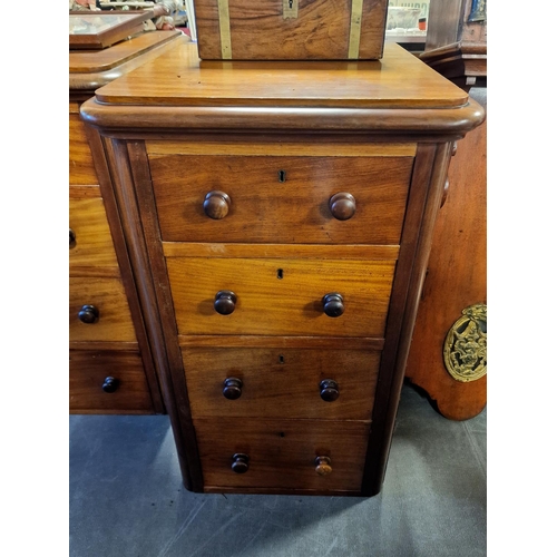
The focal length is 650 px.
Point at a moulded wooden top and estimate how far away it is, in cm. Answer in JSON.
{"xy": [286, 84], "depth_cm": 91.4}
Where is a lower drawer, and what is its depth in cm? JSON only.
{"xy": [282, 381], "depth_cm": 111.7}
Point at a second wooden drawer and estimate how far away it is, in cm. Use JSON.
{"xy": [281, 295], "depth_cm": 101.3}
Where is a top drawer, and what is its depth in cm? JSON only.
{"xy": [280, 197], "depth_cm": 92.0}
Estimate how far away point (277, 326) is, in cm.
104.9
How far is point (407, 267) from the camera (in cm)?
97.3
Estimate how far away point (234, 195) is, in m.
0.919
